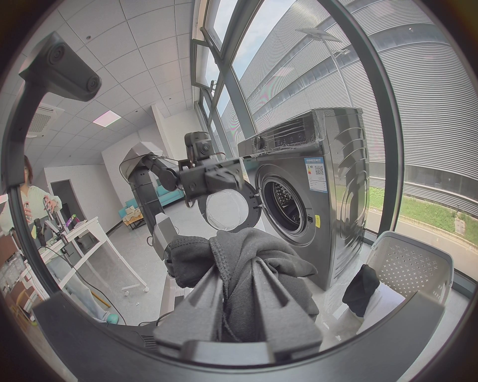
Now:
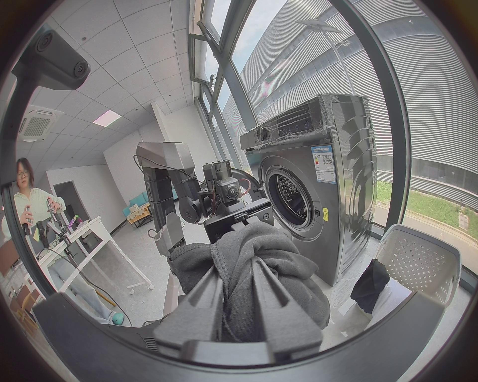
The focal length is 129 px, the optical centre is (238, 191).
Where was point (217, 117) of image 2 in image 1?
[216, 122]
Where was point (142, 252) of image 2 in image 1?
[138, 254]
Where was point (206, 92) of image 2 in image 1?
[206, 97]
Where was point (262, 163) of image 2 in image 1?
[259, 171]
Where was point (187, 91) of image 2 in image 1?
[188, 95]
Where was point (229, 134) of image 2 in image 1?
[227, 139]
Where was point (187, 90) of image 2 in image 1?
[187, 94]
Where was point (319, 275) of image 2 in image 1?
[313, 280]
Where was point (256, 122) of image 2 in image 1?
[254, 129]
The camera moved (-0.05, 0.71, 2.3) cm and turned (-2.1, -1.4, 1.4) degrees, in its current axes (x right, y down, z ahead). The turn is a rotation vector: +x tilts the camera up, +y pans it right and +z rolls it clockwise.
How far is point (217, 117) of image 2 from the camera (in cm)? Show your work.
In image 1: (216, 122)
Lens distortion: too large to triangulate
Depth ≈ 286.5 cm
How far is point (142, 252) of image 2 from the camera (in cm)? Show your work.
In image 1: (138, 254)
Lens distortion: too large to triangulate
Depth ≈ 157.7 cm
